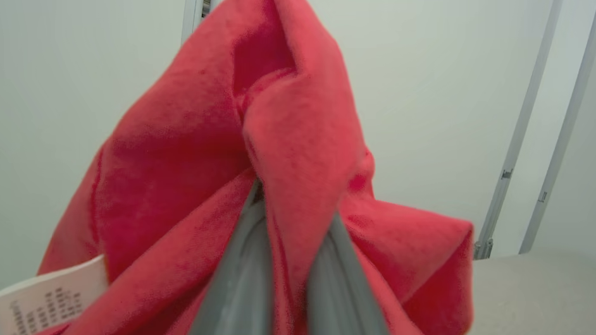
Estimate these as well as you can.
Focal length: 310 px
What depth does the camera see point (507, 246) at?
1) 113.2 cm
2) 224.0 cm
1
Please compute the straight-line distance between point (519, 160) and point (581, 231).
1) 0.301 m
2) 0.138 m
1
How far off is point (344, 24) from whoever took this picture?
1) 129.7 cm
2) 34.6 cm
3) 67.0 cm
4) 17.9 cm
3
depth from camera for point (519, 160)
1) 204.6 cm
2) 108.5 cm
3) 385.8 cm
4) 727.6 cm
2
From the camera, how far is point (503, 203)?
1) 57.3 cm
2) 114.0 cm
2
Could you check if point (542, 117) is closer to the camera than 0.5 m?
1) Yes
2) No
2
